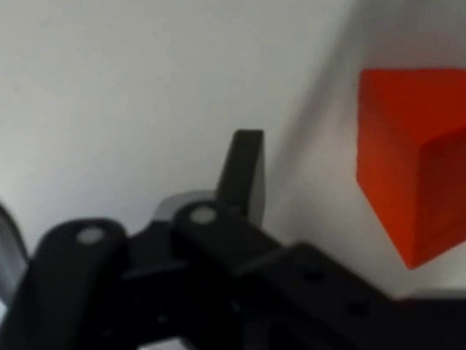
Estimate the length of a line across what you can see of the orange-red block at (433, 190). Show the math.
Physical span ≈ 5.2 cm
Edge pixels: (432, 258), (437, 68)
Span in pixels = √((437 - 432)² + (258 - 68)²) = 190 px
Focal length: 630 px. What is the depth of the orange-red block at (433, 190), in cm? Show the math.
Depth = focal length · physical span / span in pixels = 630 · 5.2 / 190 = 17.2 cm
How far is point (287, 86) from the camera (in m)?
0.184
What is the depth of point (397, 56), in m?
0.180
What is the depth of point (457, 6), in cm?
17.3
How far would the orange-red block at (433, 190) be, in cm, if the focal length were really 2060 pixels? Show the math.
Depth = focal length · physical span / span in pixels = 2060 · 5.2 / 190 = 56.4 cm
